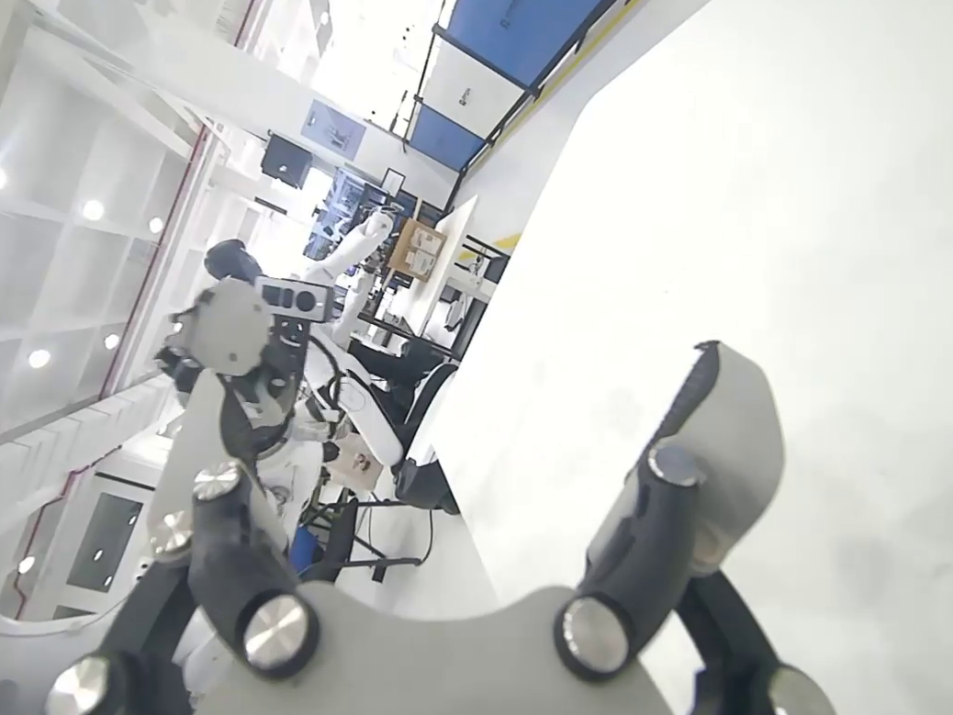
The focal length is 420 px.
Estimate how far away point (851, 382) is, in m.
0.177
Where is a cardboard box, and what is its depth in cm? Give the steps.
Location: (417, 250)
Endpoints: (407, 274), (427, 226)
Apparent size = √((427 − 407)² + (274 − 226)²) = 52 px
Real size ≈ 23.3 cm
Depth = focal length × real size ÷ apparent size = 420 × 23.3 ÷ 52 = 188.2 cm
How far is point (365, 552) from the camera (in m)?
3.039
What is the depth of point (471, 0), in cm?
286.5
